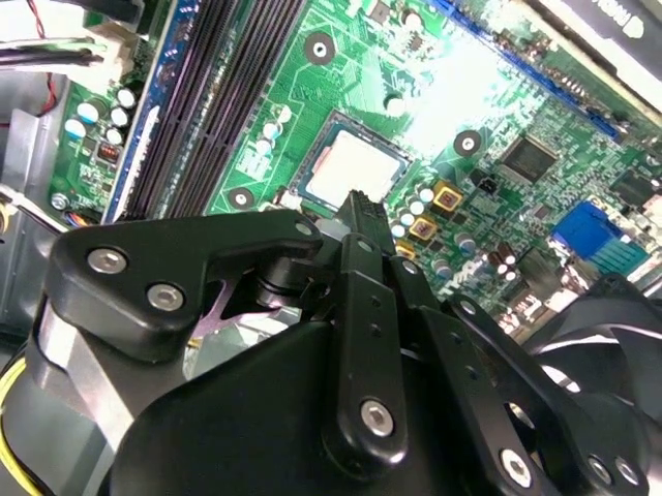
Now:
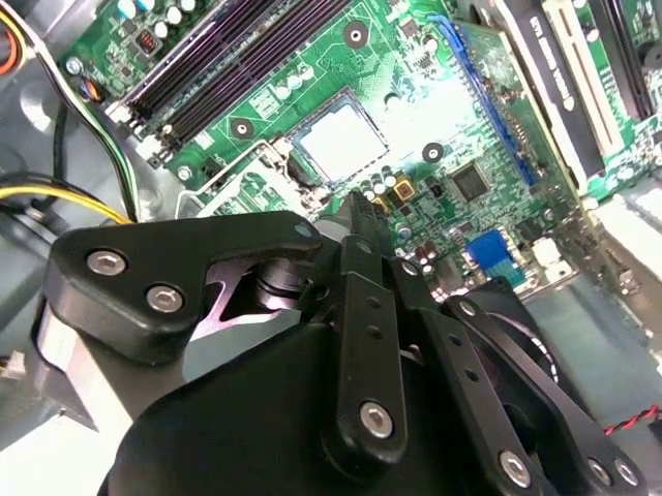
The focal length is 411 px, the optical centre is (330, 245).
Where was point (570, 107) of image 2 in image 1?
[638, 33]
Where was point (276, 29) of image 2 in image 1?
[229, 81]
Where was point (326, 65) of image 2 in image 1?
[300, 96]
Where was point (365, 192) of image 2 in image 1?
[402, 215]
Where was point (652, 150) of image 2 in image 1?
out of view
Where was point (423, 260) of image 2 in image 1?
[502, 267]
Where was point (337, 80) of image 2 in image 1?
[320, 107]
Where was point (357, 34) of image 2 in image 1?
[321, 47]
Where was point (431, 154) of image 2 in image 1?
[466, 145]
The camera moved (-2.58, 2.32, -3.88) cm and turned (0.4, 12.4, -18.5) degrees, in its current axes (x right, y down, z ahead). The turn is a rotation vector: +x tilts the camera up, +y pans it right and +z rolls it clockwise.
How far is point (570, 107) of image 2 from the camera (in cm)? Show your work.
Same point in image 1: (638, 33)
Lens distortion: small
With the camera's turn undone = (638, 33) rotated by (-0.4, -12.4, 18.5) degrees = (559, 145)
Shift in y = 145 - 107 = 38 px
Pixels from centre = 145 - 245 = -100 px
Depth = (focal length * move down - pixels from centre * move ahead) / shift = (411 * 2.32 - (-100) * (-3.88)) / 38 = (953.52 - 388) / 38 = 565.52 / 38 = 14.9 cm
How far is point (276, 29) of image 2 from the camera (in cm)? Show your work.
Same point in image 1: (229, 81)
Lens distortion: small
With the camera's turn undone = (229, 81) rotated by (-0.4, -12.4, 18.5) degrees = (193, 34)
Shift in x = 193 - 276 = -83 px
Pixels from centre = 193 - 330 = -137 px
Depth = (focal length * move right - pixels from centre * move ahead) / shift = (411 * (-2.58) - (-137) * (-3.88)) / (-83) = (-1060.38 - 531.56) / (-83) = -1591.94 / (-83) = 19.2 cm
